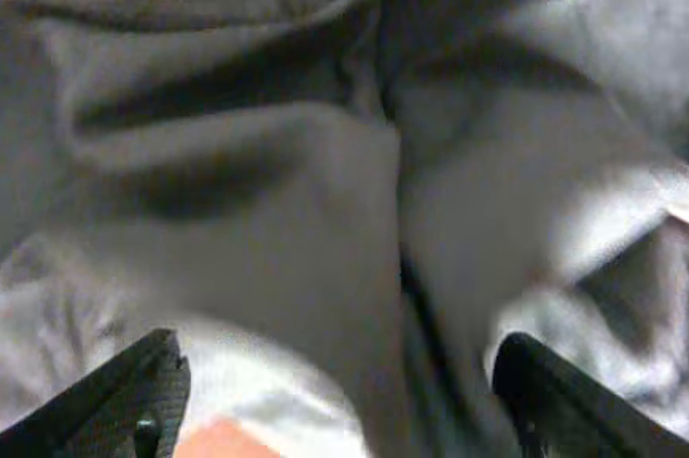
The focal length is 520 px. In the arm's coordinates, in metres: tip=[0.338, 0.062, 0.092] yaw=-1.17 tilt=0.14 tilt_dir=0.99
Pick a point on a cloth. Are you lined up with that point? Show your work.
Cloth: at (331, 115)
Spot straight below the gripper: (360, 184)
Gap right in the picture ≈ -0.009 m
Gap up in the picture ≈ 0.027 m
Picture right, in the arm's axes = (cos(yaw), sin(yaw)) = (cos(-1.17), sin(-1.17)) = (0.390, -0.921)
Picture up, in the arm's axes = (-sin(yaw), cos(yaw)) = (0.921, 0.390)
Move = gap right * picture right + gap up * picture up = -0.009 * (0.390, -0.921) + 0.027 * (0.921, 0.390) = (0.021, 0.019) m
Target = tip + move = (0.338, 0.062) + (0.021, 0.019) = (0.359, 0.081) m
Length of the move = sqrt(0.021^2 + 0.019^2) = 0.028 m
Lined up (within 0.02 m)? 0.028 >= 0.02, so no
